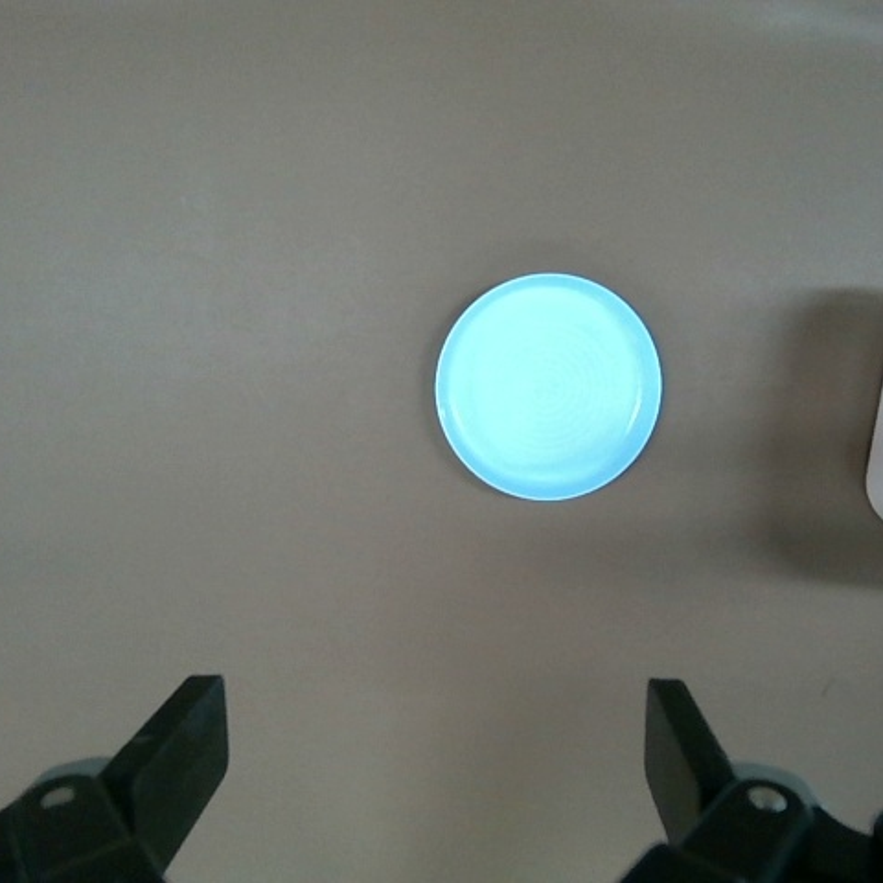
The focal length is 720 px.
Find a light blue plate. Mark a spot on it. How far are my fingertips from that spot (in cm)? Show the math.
Where the fingertips would meet: at (435, 718), depth ≈ 16.4 cm
Light blue plate: at (549, 387), depth ≈ 60.0 cm
Forward = object depth - fingertip depth = 60.0 - 16.4 = 43.6 cm
Right of the fingertips ≈ 6.8 cm
Down from the fingertips ≈ -11.5 cm
Distance = √(forward² + right² + down²) = √(43.6² + 6.8² + (-11.5)²) = 45.6 cm
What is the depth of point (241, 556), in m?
0.61
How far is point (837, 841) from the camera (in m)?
0.10
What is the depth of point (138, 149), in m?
0.57
